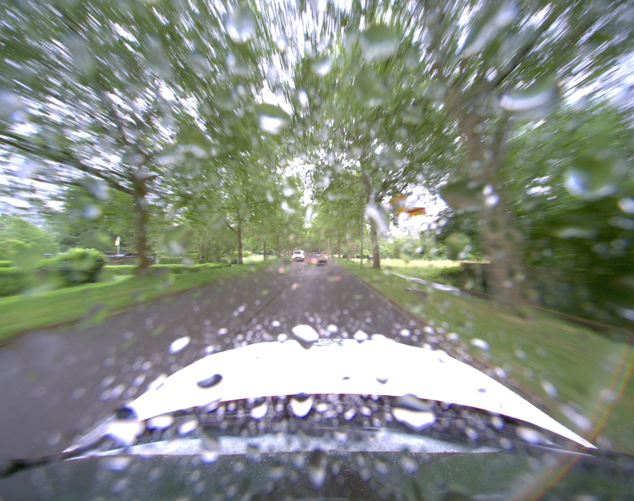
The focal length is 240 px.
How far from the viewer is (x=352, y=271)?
1664 cm

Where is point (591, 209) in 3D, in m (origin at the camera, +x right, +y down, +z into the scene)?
(9.18, -1.34, 8.08)

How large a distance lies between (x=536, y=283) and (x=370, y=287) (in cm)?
948

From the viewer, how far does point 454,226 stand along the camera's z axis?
14724 millimetres

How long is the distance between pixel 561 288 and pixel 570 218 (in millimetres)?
5069

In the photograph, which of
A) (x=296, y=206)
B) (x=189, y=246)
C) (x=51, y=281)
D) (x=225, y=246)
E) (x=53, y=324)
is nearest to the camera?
(x=53, y=324)

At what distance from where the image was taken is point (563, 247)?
8.82 metres

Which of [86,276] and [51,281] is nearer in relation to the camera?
[51,281]

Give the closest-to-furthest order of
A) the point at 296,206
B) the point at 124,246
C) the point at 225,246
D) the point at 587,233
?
the point at 587,233
the point at 225,246
the point at 296,206
the point at 124,246

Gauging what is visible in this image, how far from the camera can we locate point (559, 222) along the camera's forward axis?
797 centimetres

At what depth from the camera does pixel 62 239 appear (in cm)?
4693

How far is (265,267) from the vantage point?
23.4m

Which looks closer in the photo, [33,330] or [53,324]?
[33,330]

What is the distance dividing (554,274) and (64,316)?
59.9 ft

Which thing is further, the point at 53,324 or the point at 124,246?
the point at 124,246

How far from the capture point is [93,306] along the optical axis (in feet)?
20.3

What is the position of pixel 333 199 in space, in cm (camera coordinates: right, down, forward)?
(129, -546, 2658)

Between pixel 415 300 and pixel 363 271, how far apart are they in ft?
29.9

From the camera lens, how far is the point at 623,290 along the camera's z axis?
6775 millimetres

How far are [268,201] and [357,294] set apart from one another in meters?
24.1

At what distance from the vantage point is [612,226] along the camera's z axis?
7012 millimetres

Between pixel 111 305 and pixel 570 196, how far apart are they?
48.7 ft

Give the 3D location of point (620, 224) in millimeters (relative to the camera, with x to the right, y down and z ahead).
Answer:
(9075, -729, 7190)
